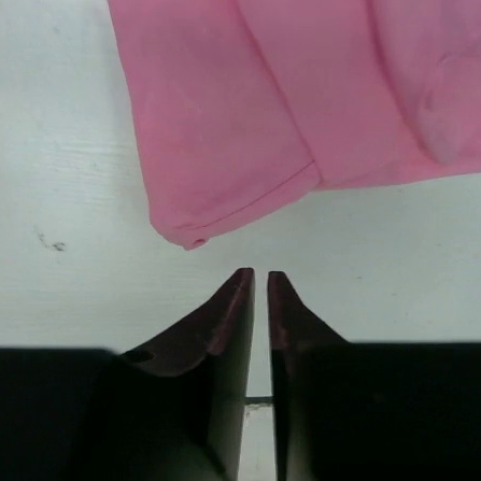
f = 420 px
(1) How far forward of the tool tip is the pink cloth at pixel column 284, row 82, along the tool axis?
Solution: Looks like 14.1 cm.
